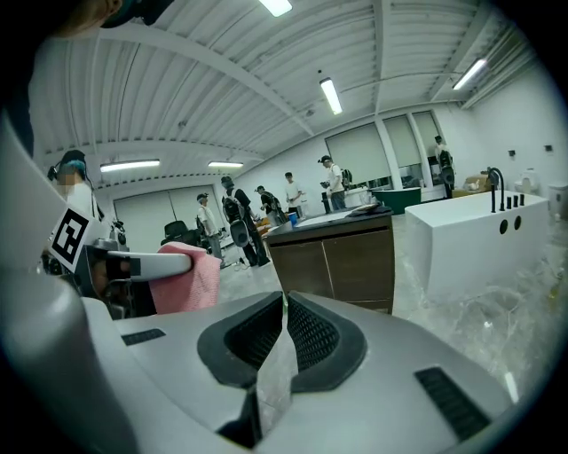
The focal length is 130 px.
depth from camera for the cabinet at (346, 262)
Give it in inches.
approx. 29 inches

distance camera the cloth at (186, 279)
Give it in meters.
approx. 0.14 meters

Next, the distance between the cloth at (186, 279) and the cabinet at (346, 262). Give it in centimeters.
approx. 77 centimeters

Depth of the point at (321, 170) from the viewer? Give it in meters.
approx. 3.83 meters

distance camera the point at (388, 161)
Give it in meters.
approx. 2.95 meters

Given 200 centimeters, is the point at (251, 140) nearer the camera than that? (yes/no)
no

